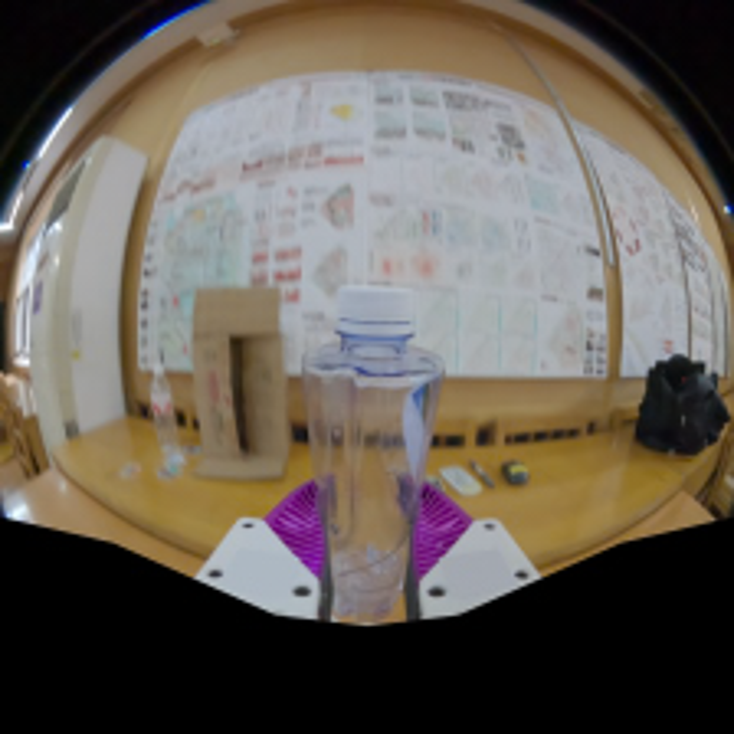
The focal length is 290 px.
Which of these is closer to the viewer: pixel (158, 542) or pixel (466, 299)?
Pixel (158, 542)
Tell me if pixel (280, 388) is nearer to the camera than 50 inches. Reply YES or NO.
YES
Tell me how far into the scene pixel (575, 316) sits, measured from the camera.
28.0 inches
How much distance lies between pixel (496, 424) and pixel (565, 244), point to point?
24.3 inches
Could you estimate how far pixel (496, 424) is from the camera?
29.6 inches
